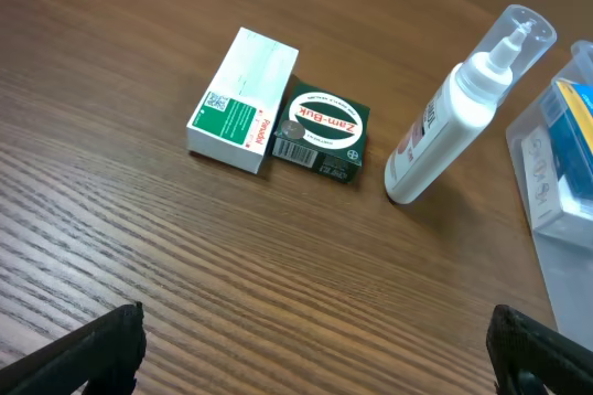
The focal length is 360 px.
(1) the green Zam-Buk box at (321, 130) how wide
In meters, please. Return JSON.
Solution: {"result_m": 0.063}
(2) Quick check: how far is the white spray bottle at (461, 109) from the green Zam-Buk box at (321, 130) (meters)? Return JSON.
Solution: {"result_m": 0.096}
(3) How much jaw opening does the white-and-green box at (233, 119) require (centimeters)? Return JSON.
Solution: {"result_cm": 4.9}
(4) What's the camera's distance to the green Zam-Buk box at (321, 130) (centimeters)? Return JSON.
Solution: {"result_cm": 25.7}
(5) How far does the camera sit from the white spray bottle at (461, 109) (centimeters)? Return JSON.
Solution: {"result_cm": 20.0}
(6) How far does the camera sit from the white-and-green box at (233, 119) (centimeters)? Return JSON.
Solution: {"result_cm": 23.6}
